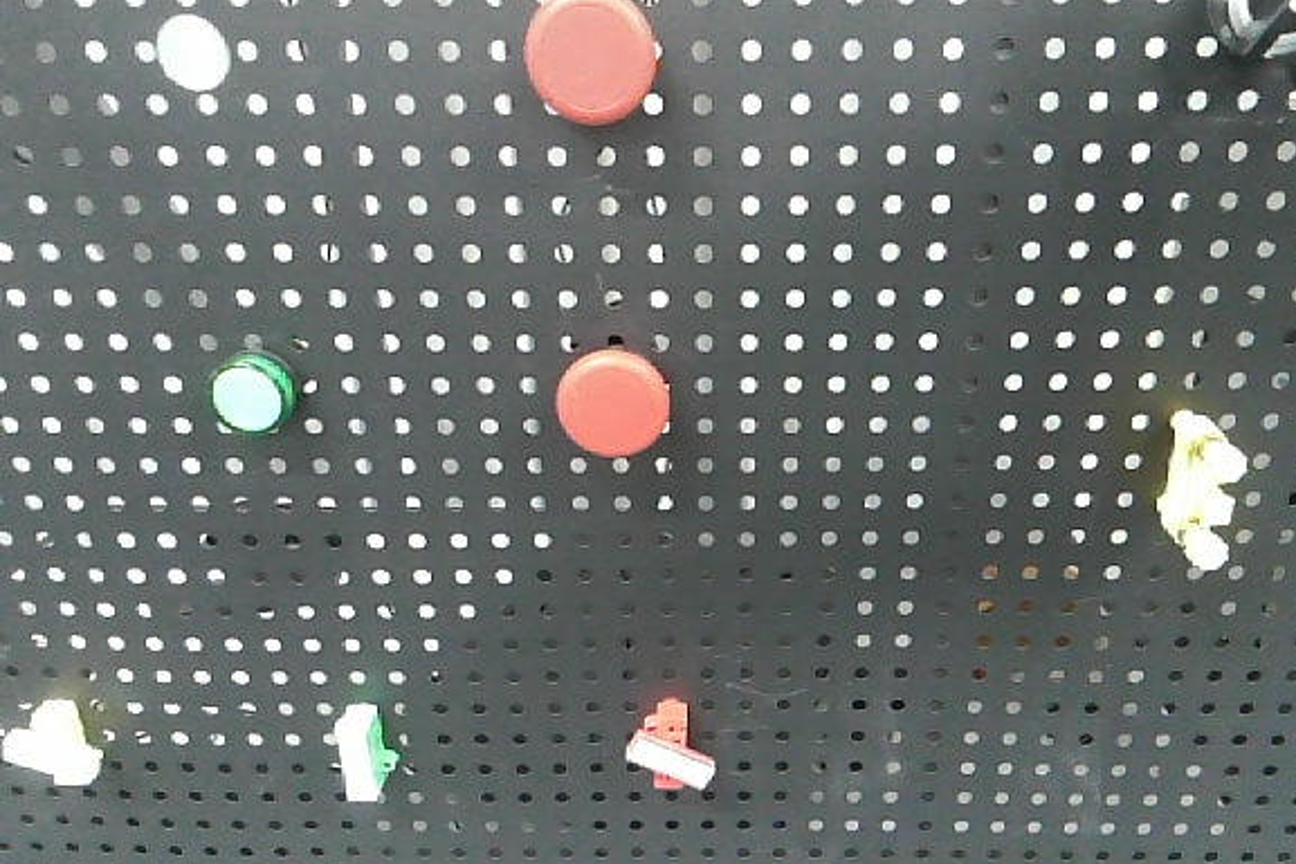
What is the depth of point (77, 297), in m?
0.383
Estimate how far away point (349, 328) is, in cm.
38.7
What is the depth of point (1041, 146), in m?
0.363
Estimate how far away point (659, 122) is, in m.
0.358
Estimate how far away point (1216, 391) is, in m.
0.402
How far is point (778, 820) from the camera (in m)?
0.485
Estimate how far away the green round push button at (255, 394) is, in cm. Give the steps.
Opposite edges: (216, 375), (294, 414)
True size ~ 3.1 cm
Size in the image = sqrt((294 - 216)**2 + (414 - 375)**2) = 87 px
Focal length ~ 1110 px
Depth = focal length * true size / size in the image = 1110 * 3.1 / 87 = 39.6 cm
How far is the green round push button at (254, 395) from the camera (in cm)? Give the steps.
Opposite edges: (236, 431), (272, 359)
True size ~ 2.9 cm
Size in the image = sqrt((272 - 236)**2 + (431 - 359)**2) = 80 px
Depth = focal length * true size / size in the image = 1110 * 2.9 / 80 = 40.2 cm
